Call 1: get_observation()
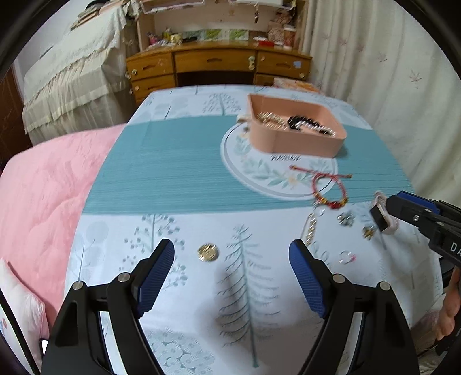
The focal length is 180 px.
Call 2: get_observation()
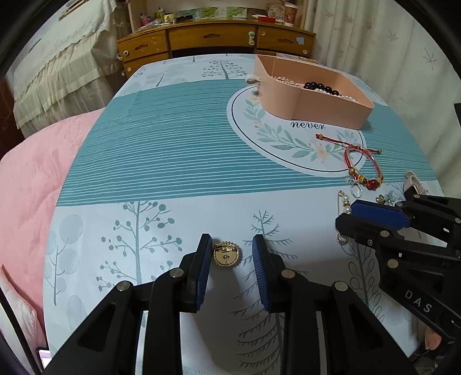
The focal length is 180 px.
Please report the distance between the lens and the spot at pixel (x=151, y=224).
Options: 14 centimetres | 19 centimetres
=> 14 centimetres
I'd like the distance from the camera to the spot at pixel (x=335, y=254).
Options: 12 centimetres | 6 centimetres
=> 12 centimetres
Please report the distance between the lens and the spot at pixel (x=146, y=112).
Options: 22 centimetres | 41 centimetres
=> 22 centimetres
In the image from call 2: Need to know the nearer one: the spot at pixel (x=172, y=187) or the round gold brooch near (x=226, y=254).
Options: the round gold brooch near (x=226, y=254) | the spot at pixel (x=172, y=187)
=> the round gold brooch near (x=226, y=254)
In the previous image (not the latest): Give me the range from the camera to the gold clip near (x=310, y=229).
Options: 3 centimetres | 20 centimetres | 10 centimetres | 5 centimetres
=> 20 centimetres
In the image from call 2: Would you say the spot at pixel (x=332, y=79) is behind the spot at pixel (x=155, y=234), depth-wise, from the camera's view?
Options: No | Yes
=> Yes
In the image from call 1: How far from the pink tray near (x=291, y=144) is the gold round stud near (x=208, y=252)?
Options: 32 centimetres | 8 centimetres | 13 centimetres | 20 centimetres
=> 20 centimetres
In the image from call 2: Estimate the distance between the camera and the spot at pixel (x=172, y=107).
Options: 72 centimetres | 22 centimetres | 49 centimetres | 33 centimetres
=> 22 centimetres
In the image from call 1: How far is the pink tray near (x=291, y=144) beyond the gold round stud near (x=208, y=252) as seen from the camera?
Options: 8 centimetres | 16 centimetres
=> 8 centimetres
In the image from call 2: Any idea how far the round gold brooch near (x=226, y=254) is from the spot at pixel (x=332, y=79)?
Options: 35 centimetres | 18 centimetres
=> 35 centimetres
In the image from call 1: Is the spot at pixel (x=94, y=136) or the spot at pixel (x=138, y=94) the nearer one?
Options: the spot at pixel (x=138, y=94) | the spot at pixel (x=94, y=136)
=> the spot at pixel (x=94, y=136)
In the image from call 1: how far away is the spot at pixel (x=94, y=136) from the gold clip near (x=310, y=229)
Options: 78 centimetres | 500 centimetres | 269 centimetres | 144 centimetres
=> 78 centimetres
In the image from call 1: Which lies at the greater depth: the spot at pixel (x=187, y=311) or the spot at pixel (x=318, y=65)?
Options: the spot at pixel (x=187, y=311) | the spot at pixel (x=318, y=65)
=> the spot at pixel (x=318, y=65)
